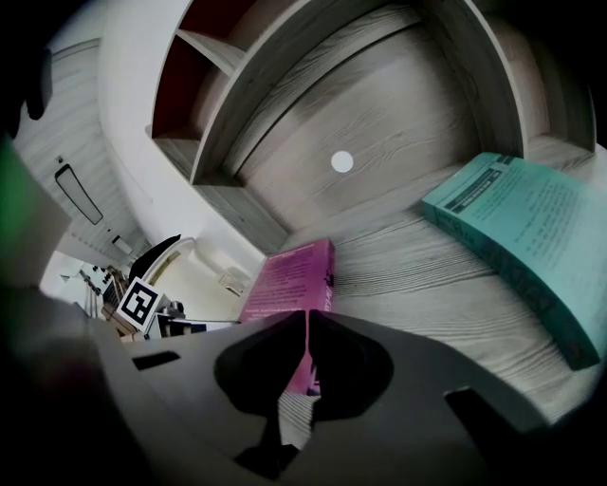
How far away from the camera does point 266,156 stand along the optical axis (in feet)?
1.114

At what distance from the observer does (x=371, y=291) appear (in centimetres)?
16.8

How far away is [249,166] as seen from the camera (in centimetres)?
37.8

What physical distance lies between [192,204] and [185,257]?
0.289m

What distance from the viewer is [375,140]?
23.9 centimetres

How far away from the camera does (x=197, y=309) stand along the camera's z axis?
0.578 metres

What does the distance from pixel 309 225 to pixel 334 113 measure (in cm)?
31.1

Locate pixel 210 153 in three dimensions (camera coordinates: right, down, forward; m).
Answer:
(-0.225, -0.205, 0.266)

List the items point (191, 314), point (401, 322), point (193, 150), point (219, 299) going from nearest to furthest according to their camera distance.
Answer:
point (401, 322) → point (193, 150) → point (191, 314) → point (219, 299)

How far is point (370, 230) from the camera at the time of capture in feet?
0.830

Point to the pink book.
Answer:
(284, 286)

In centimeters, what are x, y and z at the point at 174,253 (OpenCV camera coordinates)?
(-66.7, 6.2, 57.4)

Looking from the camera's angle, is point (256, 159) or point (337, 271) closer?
point (337, 271)

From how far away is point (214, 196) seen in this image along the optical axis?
366mm

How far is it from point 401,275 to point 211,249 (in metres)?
1.172

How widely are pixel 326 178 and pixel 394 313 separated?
0.315 metres

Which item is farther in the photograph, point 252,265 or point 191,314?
point 252,265

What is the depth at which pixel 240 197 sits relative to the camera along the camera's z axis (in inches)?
16.77
